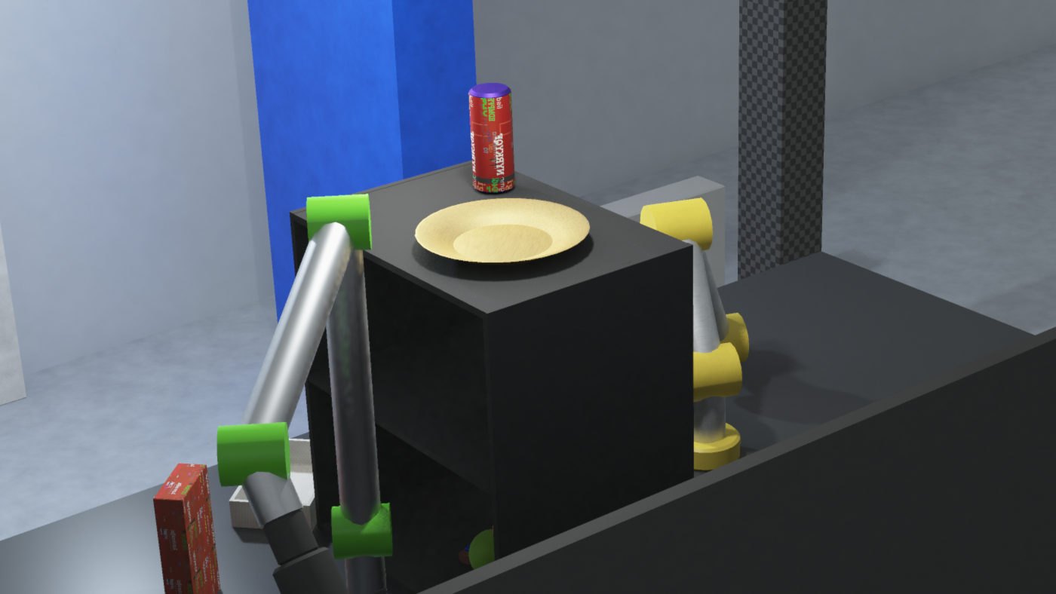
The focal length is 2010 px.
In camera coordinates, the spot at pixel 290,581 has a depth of 6.6 feet.
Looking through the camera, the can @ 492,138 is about 8.3 feet away.
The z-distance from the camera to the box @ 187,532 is 8.0 feet.
